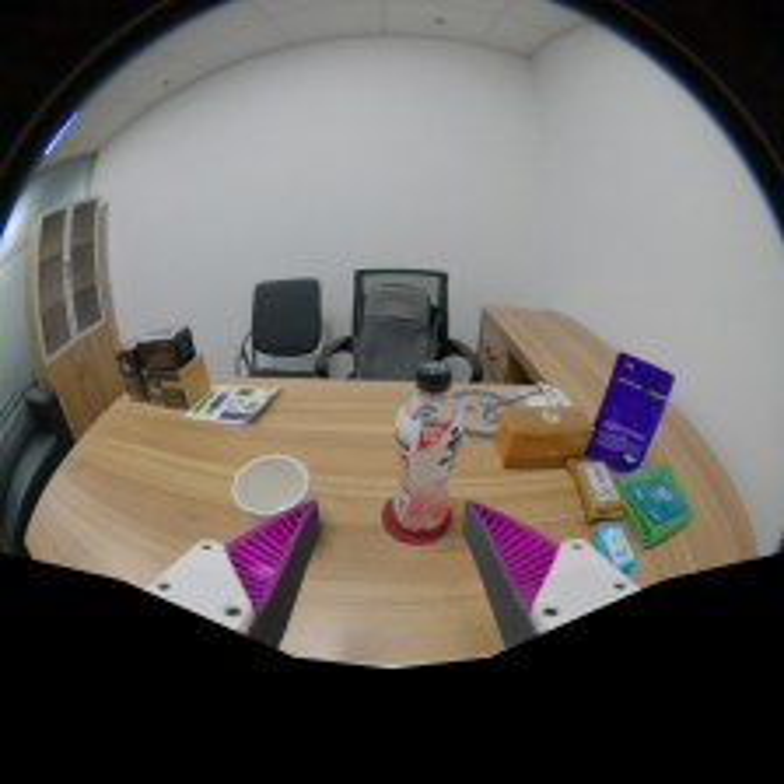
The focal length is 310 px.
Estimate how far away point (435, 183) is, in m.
1.349
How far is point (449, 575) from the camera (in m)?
0.296
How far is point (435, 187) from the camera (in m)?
1.360
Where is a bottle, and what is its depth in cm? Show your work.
Location: (428, 428)
Endpoints: (399, 445), (455, 447)
Size in the image = sqrt((455 - 399)^2 + (447 - 445)^2) = 56 px
Actual size ≈ 5.2 cm
Distance = focal length * actual size / size in the image = 310 * 5.2 / 56 = 28.8 cm
